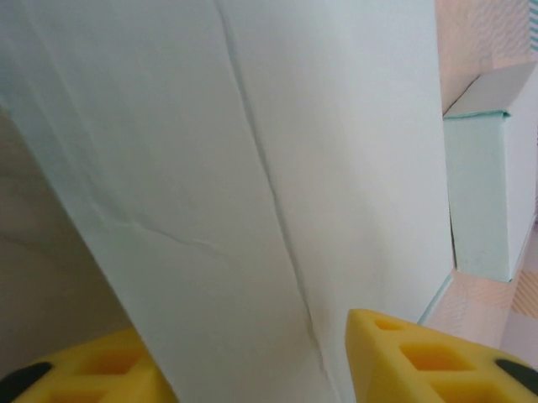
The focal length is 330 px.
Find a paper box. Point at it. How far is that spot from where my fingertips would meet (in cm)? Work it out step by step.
Where the fingertips would meet: at (270, 327), depth ~ 9.3 cm
Paper box: at (490, 125), depth ~ 22.0 cm
Ahead = object depth - fingertip depth = 22.0 - 9.3 = 12.7 cm
Right of the fingertips ~ 15.0 cm
Down from the fingertips ~ -8.7 cm
Distance = sqrt(ahead**2 + right**2 + down**2) = sqrt(12.7**2 + 15.0**2 + (-8.7)**2) = 21.5 cm
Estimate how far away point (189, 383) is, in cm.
7.9
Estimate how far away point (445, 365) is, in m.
0.07
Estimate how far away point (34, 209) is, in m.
0.08
